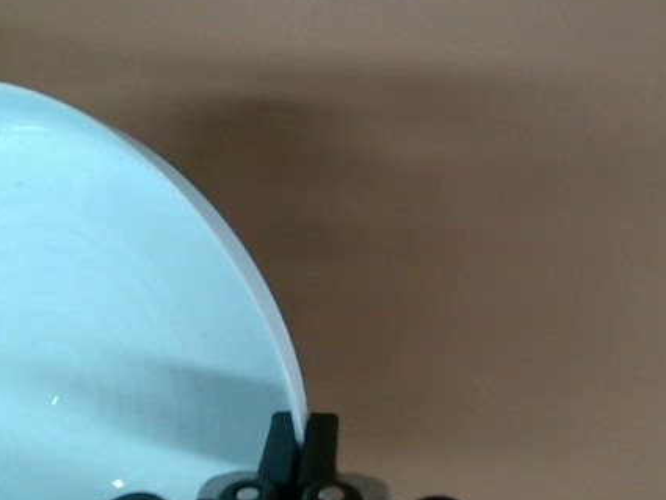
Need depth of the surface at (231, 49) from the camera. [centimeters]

About 36.8 centimeters from the camera.

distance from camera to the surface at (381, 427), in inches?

Roughly 18.8 inches from the viewpoint.

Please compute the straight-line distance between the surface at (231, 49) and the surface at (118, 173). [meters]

About 0.229 meters apart.

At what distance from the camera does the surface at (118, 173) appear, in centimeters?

The camera is 16.3 centimeters from the surface at (118, 173).

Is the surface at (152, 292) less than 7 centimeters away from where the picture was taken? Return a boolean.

false

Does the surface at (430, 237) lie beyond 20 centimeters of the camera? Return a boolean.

true

